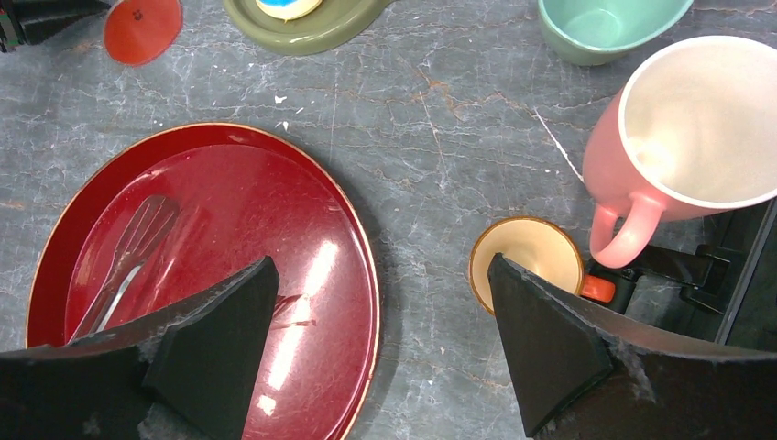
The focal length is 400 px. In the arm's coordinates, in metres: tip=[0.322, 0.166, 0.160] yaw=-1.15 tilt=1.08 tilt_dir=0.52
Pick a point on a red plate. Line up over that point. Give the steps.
Red plate: pixel (266, 205)
Where the gripper would land: (422, 280)
Gap right in the image ≈ -0.127 m
Gap up in the image ≈ 0.061 m
Image right, in the arm's axes = (cos(yaw), sin(yaw)) = (cos(-1.15), sin(-1.15)) = (0.408, -0.913)
Image up, in the arm's axes = (-sin(yaw), cos(yaw)) = (0.913, 0.408)
Move = gap right * image right + gap up * image up = -0.127 * (0.408, -0.913) + 0.061 * (0.913, 0.408) = (0.004, 0.141) m
Goal = tip + move = (0.322, 0.166) + (0.004, 0.141) = (0.326, 0.307) m
Distance to move = sqrt(0.004^2 + 0.141^2) = 0.141 m
Lined up to begin with (within 0.02 m)? 0.141 >= 0.02, so no
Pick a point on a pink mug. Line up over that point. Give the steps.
Pink mug: pixel (681, 158)
Where the gripper would land: (422, 280)
Gap right in the image ≈ 0.171 m
Gap up in the image ≈ 0.077 m
Image right, in the arm's axes = (cos(yaw), sin(yaw)) = (cos(-1.15), sin(-1.15)) = (0.408, -0.913)
Image up, in the arm's axes = (-sin(yaw), cos(yaw)) = (0.913, 0.408)
Move = gap right * image right + gap up * image up = 0.171 * (0.408, -0.913) + 0.077 * (0.913, 0.408) = (0.140, -0.125) m
Goal = tip + move = (0.322, 0.166) + (0.140, -0.125) = (0.462, 0.041) m
Distance to move = sqrt(0.140^2 + (-0.125)^2) = 0.188 m
Lined up to begin with (within 0.02 m)? 0.188 >= 0.02, so no
